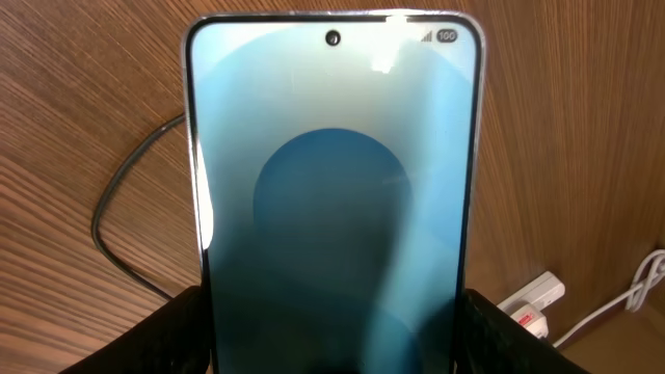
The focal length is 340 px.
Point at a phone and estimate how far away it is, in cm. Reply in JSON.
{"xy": [334, 98], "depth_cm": 7.3}
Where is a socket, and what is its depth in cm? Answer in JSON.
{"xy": [543, 291], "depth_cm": 48.0}
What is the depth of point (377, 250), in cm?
8.2
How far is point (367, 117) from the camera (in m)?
0.07
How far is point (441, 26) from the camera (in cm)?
7.0
